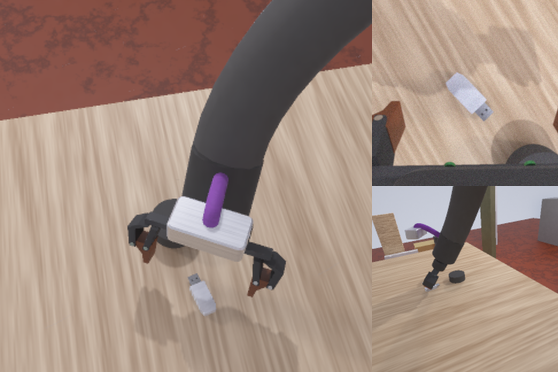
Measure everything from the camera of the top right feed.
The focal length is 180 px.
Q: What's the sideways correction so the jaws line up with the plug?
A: 7 mm to the left
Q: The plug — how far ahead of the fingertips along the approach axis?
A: 27 mm
